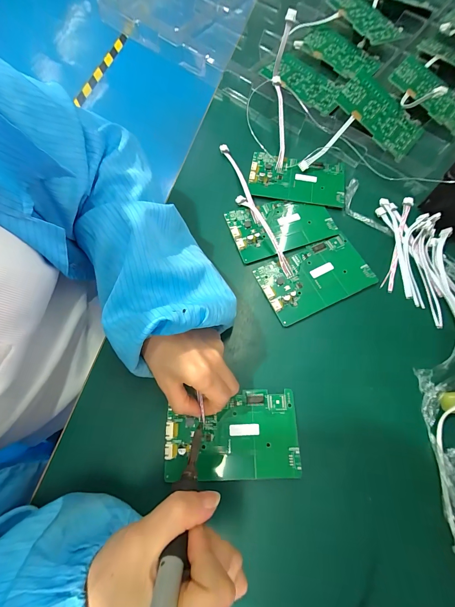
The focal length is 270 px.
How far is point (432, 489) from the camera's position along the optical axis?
259mm

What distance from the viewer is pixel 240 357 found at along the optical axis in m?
0.303

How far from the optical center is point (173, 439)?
27.1cm

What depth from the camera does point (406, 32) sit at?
466 millimetres

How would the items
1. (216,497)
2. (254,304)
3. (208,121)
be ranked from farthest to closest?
1. (208,121)
2. (254,304)
3. (216,497)

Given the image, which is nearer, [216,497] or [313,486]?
[216,497]

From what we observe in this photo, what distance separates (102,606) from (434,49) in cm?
77.5

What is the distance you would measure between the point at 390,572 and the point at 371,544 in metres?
0.025

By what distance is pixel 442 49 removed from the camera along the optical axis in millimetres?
442

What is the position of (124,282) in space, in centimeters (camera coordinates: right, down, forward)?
(-9.3, -1.9, 24.5)

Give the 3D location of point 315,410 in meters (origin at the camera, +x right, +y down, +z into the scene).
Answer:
(0.092, 0.112, 0.285)

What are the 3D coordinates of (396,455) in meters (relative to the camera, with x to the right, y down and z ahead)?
(0.168, 0.152, 0.269)

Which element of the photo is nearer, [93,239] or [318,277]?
[93,239]

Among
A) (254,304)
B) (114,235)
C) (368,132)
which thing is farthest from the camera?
(368,132)

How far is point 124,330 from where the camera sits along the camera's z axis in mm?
230

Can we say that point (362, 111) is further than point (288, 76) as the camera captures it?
No

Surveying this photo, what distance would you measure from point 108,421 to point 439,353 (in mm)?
387

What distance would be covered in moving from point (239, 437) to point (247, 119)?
17.47 inches

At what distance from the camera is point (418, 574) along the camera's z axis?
241 millimetres

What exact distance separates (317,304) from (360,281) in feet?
0.206

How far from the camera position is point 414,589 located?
23.8cm

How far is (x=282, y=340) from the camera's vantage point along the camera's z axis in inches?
12.15

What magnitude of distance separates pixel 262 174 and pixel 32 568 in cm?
43.7
